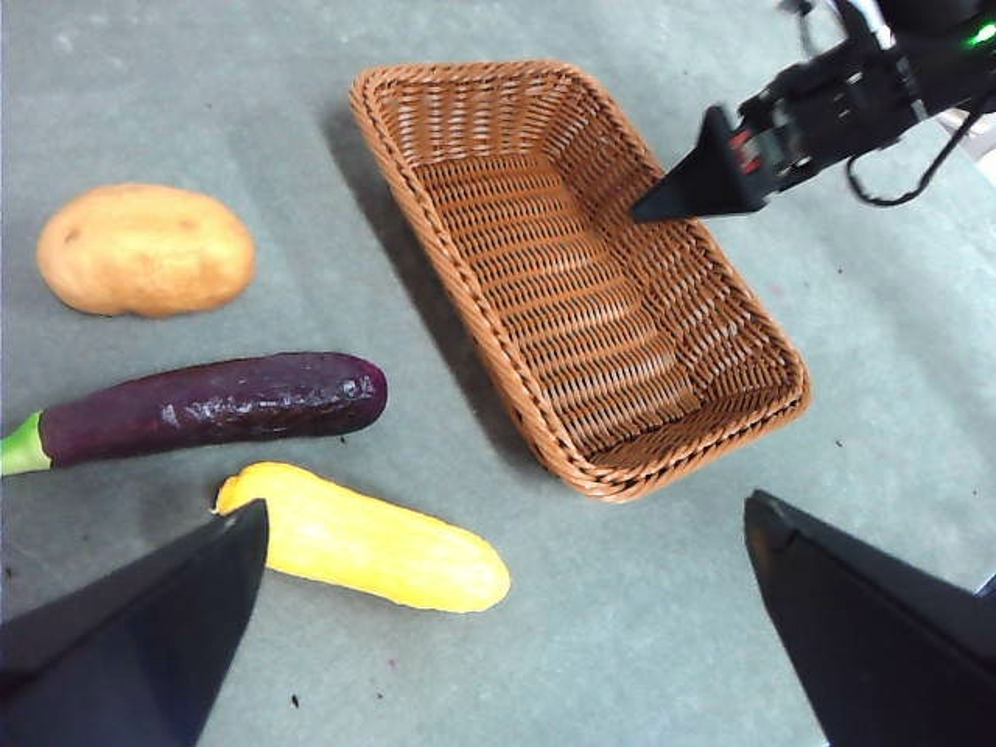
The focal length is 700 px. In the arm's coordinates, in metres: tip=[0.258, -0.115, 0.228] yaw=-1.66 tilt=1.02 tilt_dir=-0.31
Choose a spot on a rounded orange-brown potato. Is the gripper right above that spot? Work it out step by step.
Rounded orange-brown potato: pixel (150, 249)
Spot straight below the gripper: (336, 722)
Offset right in the picture ~ -0.120 m
Offset up in the picture ~ 0.180 m
Picture right, in the arm's axes = (cos(yaw), sin(yaw)) = (cos(-1.66), sin(-1.66)) = (-0.089, -0.996)
Picture up, in the arm's axes = (-sin(yaw), cos(yaw)) = (0.996, -0.089)
Move = offset right * picture right + offset up * picture up = -0.120 * (-0.089, -0.996) + 0.180 * (0.996, -0.089) = (0.190, 0.104) m
Goal = tip + move = (0.258, -0.115) + (0.190, 0.104) = (0.448, -0.011) m
Length of the move = sqrt(0.190**2 + 0.104**2) = 0.217 m
Lined up (within 0.02 m)? 0.217 >= 0.02, so no
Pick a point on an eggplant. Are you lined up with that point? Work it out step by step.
Eggplant: pixel (285, 396)
Spot straight below the gripper: (336, 722)
Offset right in the picture ~ -0.049 m
Offset up in the picture ~ 0.127 m
Picture right, in the arm's axes = (cos(yaw), sin(yaw)) = (cos(-1.66), sin(-1.66)) = (-0.089, -0.996)
Picture up, in the arm's axes = (-sin(yaw), cos(yaw)) = (0.996, -0.089)
Move = offset right * picture right + offset up * picture up = -0.049 * (-0.089, -0.996) + 0.127 * (0.996, -0.089) = (0.131, 0.038) m
Goal = tip + move = (0.258, -0.115) + (0.131, 0.038) = (0.389, -0.077) m
Length of the move = sqrt(0.131**2 + 0.038**2) = 0.136 m
Lined up (within 0.02 m)? 0.136 >= 0.02, so no
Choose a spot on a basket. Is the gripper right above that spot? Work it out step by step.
Basket: pixel (638, 364)
Spot straight below the gripper: (336, 722)
Offset right in the picture ~ 0.162 m
Offset up in the picture ~ 0.218 m
Picture right, in the arm's axes = (cos(yaw), sin(yaw)) = (cos(-1.66), sin(-1.66)) = (-0.089, -0.996)
Picture up, in the arm's axes = (-sin(yaw), cos(yaw)) = (0.996, -0.089)
Move = offset right * picture right + offset up * picture up = 0.162 * (-0.089, -0.996) + 0.218 * (0.996, -0.089) = (0.203, -0.181) m
Goal = tip + move = (0.258, -0.115) + (0.203, -0.181) = (0.461, -0.296) m
Length of the move = sqrt(0.203**2 + (-0.181)**2) = 0.272 m
Lined up (within 0.02 m)? 0.272 >= 0.02, so no
